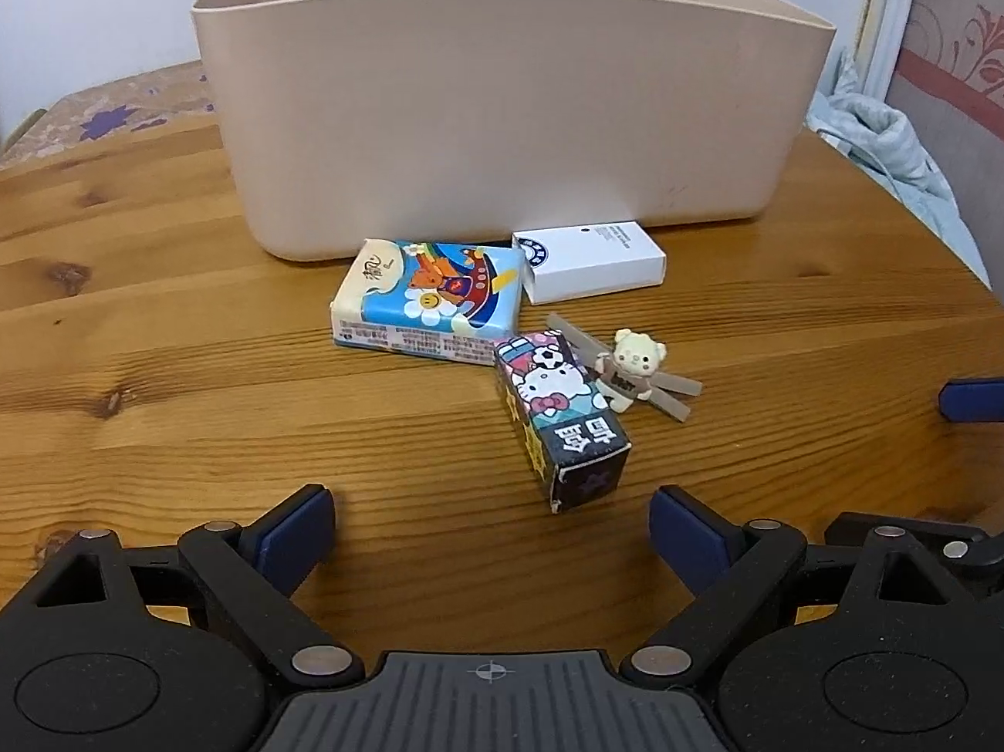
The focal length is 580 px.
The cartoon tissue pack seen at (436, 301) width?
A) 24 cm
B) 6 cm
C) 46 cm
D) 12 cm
B)
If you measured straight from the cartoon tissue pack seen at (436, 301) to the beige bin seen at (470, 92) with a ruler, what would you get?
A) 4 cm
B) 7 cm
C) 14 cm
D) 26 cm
B)
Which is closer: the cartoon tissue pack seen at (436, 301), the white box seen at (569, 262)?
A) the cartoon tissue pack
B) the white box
A)
